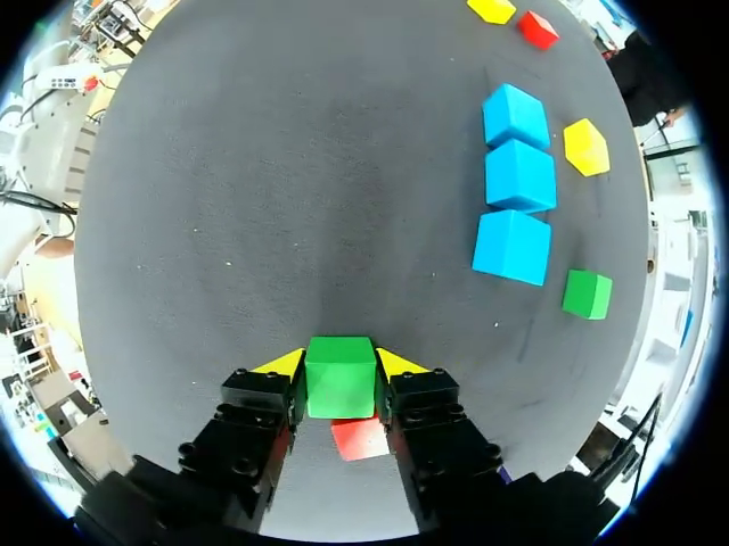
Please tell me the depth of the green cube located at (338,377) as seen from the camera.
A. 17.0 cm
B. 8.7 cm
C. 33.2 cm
B
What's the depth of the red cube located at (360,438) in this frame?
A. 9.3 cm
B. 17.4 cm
A
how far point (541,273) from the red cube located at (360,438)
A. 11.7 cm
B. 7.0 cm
A
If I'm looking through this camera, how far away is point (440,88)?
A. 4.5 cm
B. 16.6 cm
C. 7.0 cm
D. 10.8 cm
D
